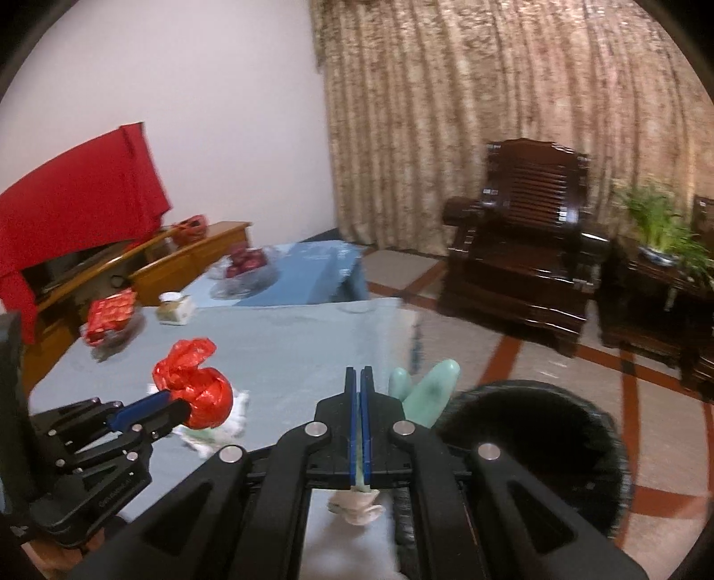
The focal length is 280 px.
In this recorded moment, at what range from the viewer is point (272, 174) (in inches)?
82.38

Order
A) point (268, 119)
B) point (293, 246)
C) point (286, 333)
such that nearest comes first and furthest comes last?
point (286, 333), point (293, 246), point (268, 119)

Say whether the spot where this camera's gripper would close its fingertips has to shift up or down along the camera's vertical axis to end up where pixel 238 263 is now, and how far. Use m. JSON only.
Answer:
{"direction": "up", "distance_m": 0.170}

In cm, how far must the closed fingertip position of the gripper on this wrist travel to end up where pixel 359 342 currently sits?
42.3

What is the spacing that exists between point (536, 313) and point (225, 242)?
5.791 feet

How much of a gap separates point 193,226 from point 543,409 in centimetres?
178.8

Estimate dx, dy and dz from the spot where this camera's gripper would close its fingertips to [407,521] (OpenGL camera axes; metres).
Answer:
(0.053, -0.201, -0.098)

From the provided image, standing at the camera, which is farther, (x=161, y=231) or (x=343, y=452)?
(x=161, y=231)

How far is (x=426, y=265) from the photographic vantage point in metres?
2.16

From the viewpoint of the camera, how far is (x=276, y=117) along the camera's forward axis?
6.290 ft

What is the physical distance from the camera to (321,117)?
2.27 meters

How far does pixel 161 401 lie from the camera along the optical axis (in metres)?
0.15

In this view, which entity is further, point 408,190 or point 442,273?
point 408,190

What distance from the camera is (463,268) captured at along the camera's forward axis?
4.324 feet

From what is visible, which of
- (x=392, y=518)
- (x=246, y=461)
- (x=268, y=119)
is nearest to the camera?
(x=246, y=461)

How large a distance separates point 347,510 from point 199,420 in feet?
0.43

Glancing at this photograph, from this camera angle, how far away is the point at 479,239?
1.38 metres

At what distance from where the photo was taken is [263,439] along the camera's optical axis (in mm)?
372

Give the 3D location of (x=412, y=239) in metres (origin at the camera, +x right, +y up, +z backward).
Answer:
(0.494, 0.585, -2.396)

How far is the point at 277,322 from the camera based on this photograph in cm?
64.4

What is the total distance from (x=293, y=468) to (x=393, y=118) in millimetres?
2500

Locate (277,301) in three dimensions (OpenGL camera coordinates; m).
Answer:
(-0.236, 0.008, -0.784)

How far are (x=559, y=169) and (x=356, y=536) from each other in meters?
1.94

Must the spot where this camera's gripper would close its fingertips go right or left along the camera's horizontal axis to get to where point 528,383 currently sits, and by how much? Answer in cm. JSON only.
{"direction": "right", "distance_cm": 27.2}

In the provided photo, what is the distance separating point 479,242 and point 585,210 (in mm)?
773

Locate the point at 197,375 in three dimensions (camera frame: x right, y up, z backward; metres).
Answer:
(-0.120, -0.053, -0.175)

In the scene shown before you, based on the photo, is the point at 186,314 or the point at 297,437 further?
the point at 186,314
